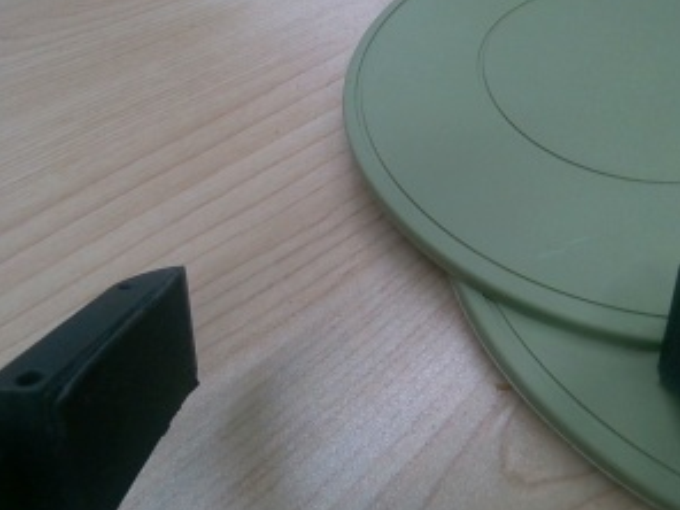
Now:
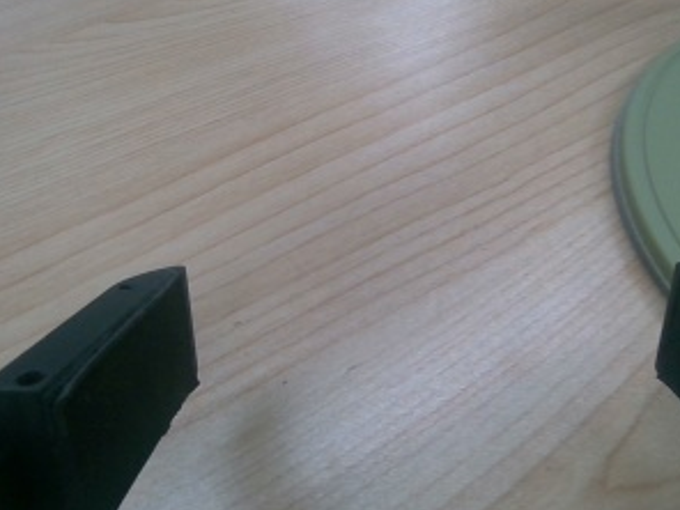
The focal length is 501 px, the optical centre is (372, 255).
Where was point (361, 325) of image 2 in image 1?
hidden
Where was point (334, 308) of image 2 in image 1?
hidden
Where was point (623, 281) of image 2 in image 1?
[440, 324]
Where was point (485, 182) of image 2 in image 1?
[305, 223]
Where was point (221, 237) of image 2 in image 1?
[17, 313]
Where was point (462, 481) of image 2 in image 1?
out of view
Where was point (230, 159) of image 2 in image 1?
[37, 220]
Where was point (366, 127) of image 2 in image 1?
[186, 171]
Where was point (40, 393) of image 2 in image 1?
on the gripper
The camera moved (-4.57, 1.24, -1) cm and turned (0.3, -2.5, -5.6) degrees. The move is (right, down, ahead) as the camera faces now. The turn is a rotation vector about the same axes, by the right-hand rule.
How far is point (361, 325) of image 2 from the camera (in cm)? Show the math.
Same point in image 1: hidden, so can't triangulate
Depth by eye: about 12.9 cm
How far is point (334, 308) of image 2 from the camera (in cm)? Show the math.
Same point in image 1: hidden, so can't triangulate
Depth by eye: about 13.2 cm
